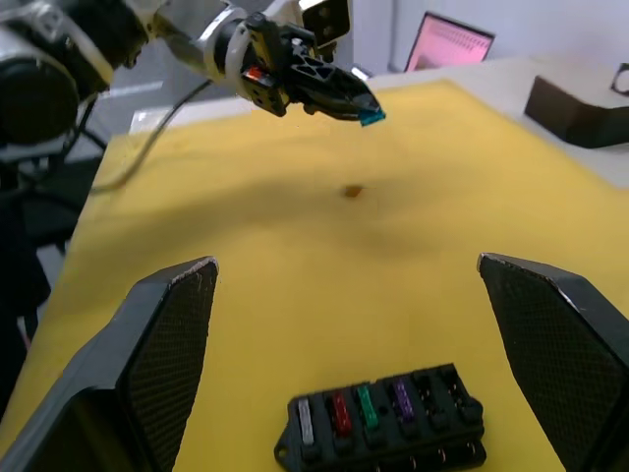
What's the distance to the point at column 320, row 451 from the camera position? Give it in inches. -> The distance from the camera to the point at column 320, row 451 is 6.9 in.
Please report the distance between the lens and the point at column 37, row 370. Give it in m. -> The range from the camera to the point at column 37, row 370 is 0.251 m.
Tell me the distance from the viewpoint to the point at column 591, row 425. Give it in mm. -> From where the picture was taken, the point at column 591, row 425 is about 63 mm away.
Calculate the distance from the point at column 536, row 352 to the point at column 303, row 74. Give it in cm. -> As the crow flies, the point at column 536, row 352 to the point at column 303, row 74 is 25.6 cm.
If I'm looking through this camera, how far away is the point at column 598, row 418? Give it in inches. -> The z-distance from the camera to the point at column 598, row 418 is 2.4 in.
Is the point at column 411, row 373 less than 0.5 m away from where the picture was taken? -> Yes
